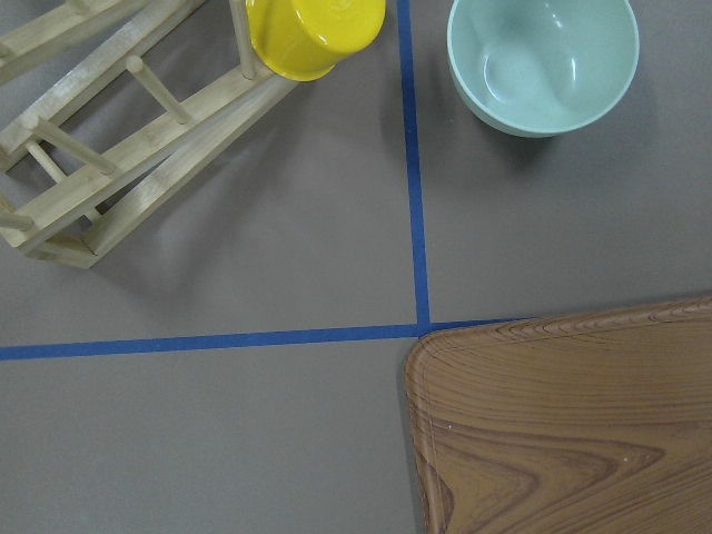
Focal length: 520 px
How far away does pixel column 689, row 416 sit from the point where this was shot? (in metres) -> Roughly 0.385 metres
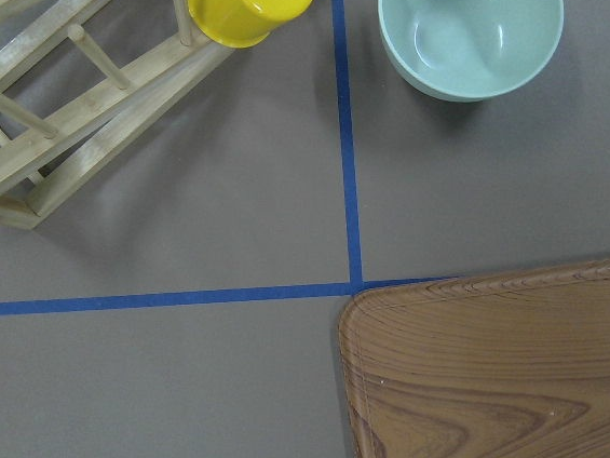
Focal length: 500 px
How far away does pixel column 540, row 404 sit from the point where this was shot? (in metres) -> Roughly 0.387 metres
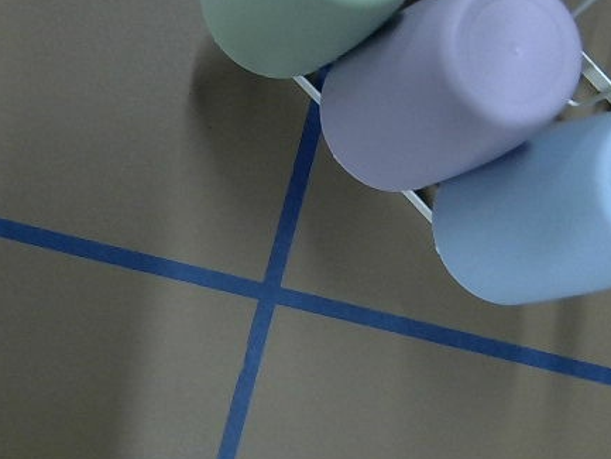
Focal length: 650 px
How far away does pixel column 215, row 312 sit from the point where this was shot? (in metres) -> Roughly 0.361 metres
